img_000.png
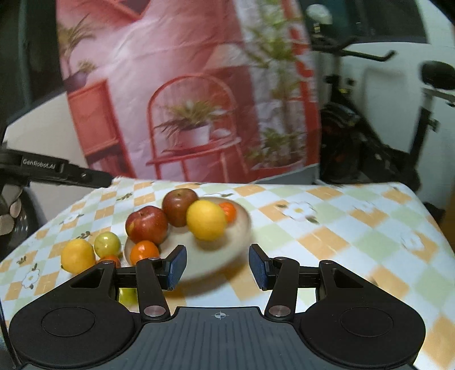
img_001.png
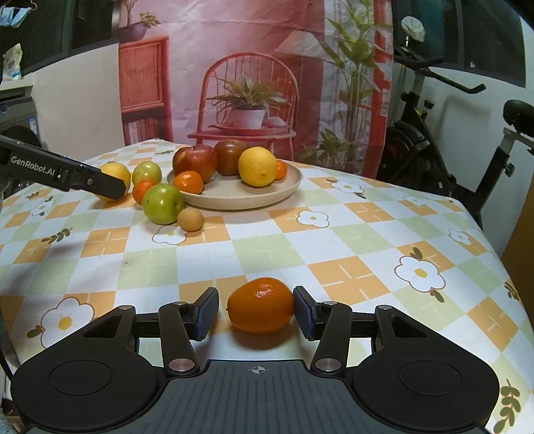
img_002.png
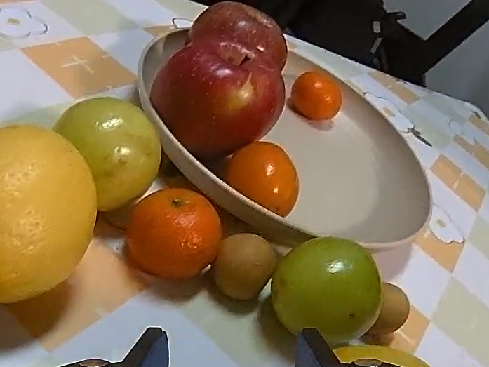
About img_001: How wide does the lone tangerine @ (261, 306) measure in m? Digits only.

0.038

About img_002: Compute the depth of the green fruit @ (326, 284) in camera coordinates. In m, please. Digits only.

0.199

